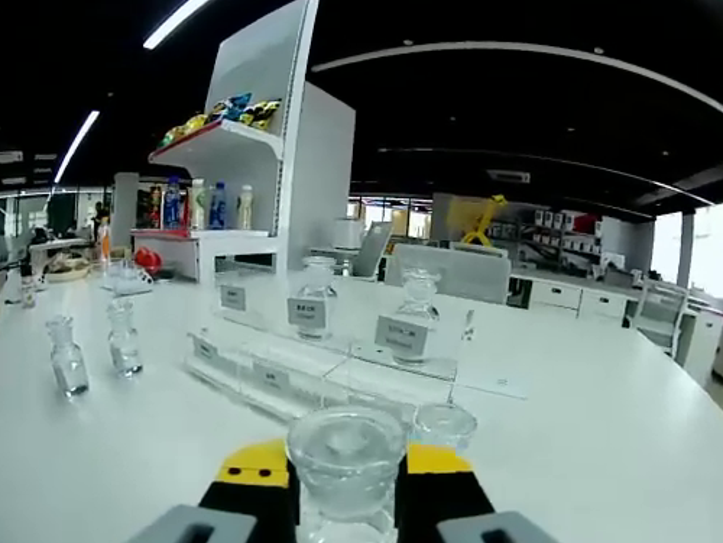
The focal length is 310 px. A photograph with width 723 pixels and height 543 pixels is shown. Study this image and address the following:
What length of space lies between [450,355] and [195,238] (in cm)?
83.9

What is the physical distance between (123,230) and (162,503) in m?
7.501

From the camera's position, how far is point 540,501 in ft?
0.530

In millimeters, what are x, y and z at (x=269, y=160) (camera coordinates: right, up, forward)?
(-350, 437, 1089)

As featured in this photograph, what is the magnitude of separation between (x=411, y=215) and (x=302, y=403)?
540.7cm

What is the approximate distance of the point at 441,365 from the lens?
0.265 meters

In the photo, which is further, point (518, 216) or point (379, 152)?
point (379, 152)

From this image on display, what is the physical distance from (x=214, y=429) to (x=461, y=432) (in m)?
0.226

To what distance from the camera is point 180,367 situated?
34.4 centimetres

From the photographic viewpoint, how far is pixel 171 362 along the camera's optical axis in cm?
35.2

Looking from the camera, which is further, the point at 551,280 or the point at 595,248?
the point at 595,248

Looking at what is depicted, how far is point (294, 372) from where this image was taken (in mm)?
279

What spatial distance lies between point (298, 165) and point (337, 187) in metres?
0.710

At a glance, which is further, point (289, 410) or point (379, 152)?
point (379, 152)

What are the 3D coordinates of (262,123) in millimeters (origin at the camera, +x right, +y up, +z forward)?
(-382, 590, 1058)

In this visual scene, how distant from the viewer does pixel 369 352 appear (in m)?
0.291

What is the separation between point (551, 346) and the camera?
21.28 inches

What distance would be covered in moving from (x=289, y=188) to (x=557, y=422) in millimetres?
1125

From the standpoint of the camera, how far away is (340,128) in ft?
11.137

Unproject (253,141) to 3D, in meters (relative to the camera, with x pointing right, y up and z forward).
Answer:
(-0.384, 0.480, 0.986)

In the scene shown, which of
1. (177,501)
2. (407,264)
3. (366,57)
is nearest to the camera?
(177,501)

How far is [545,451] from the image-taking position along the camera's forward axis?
227 millimetres

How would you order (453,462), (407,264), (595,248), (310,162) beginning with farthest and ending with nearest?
(595,248), (310,162), (407,264), (453,462)
